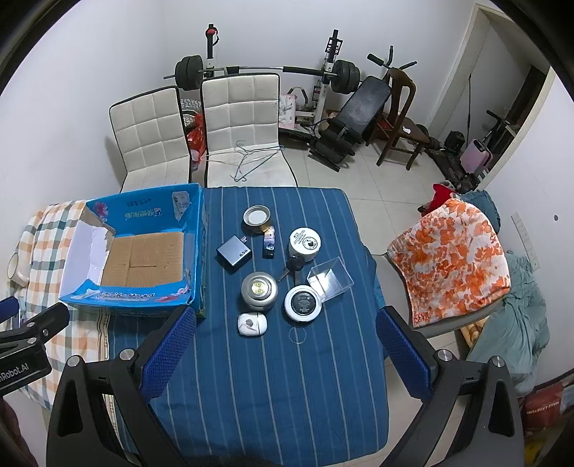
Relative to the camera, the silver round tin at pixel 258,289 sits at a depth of 388 mm.
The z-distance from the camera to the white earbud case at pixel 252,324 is 383 mm.
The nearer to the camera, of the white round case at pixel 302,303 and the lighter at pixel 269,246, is the white round case.
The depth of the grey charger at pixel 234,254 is 442 mm.
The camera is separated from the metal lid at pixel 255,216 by 497 mm.
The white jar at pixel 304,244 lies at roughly 460 mm from the camera.
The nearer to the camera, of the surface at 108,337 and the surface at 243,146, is the surface at 108,337.
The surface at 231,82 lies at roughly 814 mm from the camera.
